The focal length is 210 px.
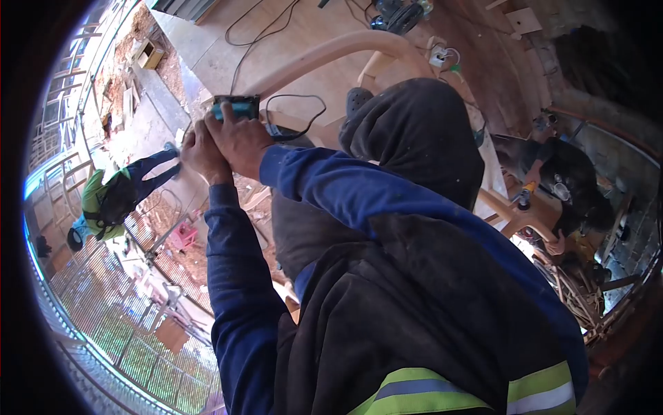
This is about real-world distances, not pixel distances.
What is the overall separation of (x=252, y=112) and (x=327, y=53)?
0.188 meters

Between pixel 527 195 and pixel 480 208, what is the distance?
39.4 centimetres

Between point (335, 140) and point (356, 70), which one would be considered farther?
point (356, 70)

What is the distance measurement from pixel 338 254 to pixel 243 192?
6.543 feet

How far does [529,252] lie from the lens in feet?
6.605

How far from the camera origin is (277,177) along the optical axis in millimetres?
278

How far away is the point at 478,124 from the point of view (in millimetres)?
1070

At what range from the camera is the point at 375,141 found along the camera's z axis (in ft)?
1.558

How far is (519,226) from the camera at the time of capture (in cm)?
59.3

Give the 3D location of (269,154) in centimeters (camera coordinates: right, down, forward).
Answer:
(-11.4, -8.0, 28.0)

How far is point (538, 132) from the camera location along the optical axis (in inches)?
65.01

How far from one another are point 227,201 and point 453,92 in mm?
420

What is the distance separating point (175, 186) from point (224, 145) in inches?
89.39

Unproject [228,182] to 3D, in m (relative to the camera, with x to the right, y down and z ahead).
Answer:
(-0.202, -0.047, 0.311)

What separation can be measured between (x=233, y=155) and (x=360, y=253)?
0.238 m

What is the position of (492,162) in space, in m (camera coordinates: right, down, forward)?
(0.979, -0.333, 1.185)

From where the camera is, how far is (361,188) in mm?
246

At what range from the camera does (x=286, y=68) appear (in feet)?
1.098

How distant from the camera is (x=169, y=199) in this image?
1.805 metres
